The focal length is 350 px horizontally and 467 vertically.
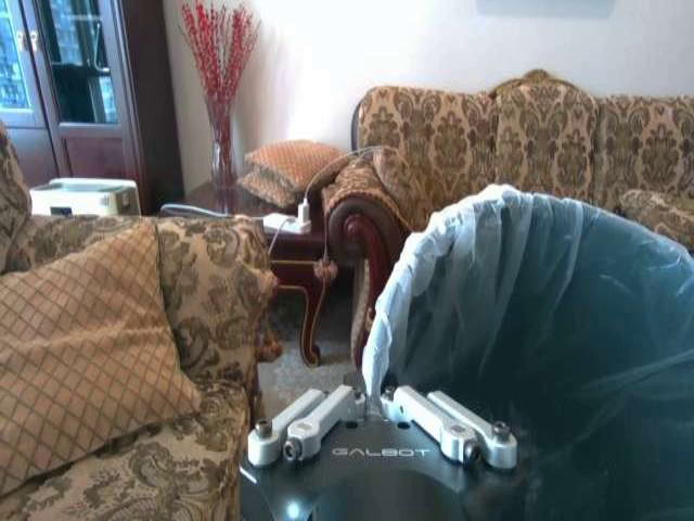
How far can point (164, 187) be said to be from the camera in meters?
2.023

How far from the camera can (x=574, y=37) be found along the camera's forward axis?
199.7cm

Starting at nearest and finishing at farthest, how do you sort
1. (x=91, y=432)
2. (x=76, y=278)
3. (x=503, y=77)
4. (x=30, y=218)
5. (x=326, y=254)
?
(x=91, y=432) → (x=76, y=278) → (x=30, y=218) → (x=326, y=254) → (x=503, y=77)

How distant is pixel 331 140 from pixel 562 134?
127.8 centimetres

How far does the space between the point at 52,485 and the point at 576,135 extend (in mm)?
2245

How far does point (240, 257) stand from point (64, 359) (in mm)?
389

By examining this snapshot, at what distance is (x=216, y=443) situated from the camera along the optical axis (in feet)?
2.335

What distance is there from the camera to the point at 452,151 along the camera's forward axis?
1860mm

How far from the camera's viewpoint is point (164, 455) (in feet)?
2.173

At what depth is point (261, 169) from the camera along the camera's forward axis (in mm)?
1787

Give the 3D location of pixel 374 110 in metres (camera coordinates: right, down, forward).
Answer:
(0.115, -0.600, 1.844)

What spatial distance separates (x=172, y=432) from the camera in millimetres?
706

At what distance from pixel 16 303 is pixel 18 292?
25 mm

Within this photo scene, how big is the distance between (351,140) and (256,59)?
0.670 m

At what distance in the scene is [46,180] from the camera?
1864mm

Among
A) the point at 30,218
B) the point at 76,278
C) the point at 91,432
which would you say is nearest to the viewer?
the point at 91,432

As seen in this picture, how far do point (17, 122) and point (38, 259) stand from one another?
141.7 centimetres

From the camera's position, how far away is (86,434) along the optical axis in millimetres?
642

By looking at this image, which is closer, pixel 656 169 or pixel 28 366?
pixel 28 366

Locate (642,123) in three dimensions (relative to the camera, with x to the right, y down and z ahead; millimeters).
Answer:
(1507, -543, 1820)

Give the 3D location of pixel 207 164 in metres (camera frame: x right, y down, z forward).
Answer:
(-0.927, -0.471, 2.239)

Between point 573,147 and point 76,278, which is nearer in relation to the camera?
point 76,278
